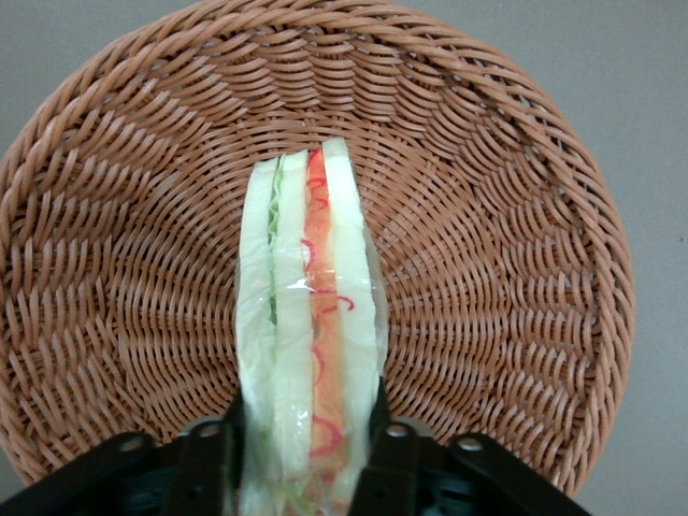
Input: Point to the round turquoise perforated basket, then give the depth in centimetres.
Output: not found
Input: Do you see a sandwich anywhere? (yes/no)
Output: yes
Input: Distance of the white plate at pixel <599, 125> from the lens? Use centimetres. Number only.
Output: not found
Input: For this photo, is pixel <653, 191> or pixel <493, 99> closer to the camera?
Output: pixel <493, 99>
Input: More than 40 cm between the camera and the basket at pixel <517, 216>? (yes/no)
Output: no
